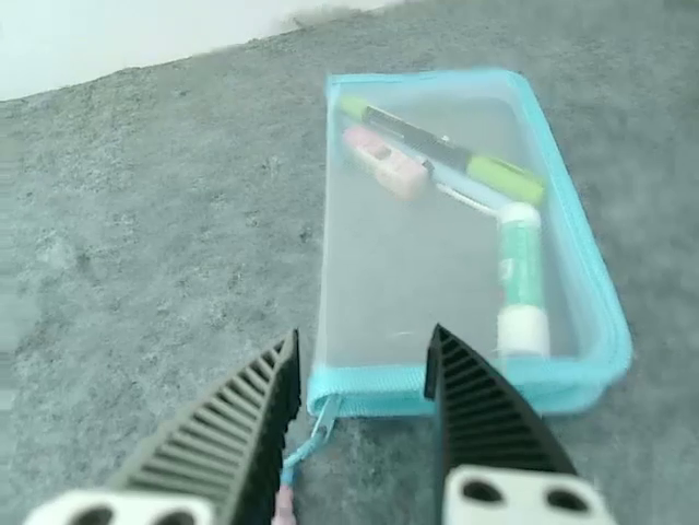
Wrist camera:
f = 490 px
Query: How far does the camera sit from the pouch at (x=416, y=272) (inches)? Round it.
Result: 8
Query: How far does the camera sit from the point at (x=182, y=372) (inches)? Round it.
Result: 8
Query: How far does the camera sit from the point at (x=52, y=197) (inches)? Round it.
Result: 11
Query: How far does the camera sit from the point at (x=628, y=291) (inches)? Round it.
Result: 8
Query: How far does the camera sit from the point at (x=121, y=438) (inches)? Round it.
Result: 8
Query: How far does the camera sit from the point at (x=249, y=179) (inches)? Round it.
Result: 10
